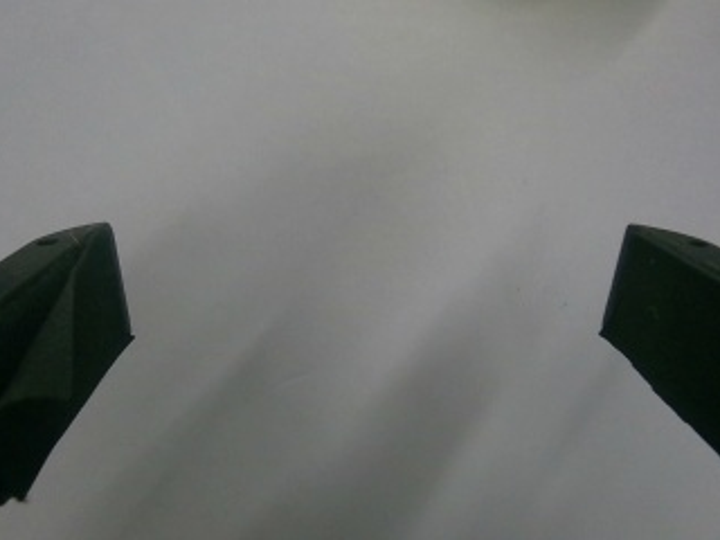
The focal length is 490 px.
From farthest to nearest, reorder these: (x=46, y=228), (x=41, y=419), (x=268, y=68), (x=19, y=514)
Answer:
(x=268, y=68) > (x=46, y=228) > (x=19, y=514) > (x=41, y=419)

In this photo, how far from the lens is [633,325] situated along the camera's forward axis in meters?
0.09

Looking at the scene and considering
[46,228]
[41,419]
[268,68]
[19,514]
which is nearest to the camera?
[41,419]

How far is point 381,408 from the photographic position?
121mm

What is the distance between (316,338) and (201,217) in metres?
0.05

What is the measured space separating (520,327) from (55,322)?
0.11 m

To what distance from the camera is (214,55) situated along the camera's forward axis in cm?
15.3

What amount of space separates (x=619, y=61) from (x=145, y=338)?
0.17 meters

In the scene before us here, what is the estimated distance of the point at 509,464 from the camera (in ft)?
0.39

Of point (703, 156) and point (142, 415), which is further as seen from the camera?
point (703, 156)

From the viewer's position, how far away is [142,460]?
0.11 meters

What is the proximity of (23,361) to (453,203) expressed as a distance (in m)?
0.11

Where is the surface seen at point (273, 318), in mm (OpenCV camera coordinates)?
(-23, 13, 126)

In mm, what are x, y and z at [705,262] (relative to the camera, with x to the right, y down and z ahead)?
(52, -1, 74)

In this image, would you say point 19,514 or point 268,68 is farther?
point 268,68

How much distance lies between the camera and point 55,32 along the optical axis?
151 mm

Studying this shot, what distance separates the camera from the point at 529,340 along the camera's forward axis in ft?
0.43

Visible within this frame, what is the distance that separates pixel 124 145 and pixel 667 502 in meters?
0.17

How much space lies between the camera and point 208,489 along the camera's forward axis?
0.365ft

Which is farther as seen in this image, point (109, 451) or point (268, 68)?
point (268, 68)

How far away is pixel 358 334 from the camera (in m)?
0.13

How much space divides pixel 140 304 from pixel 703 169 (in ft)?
0.56

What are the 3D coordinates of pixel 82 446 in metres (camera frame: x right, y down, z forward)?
(-0.065, 0.042, 0.111)
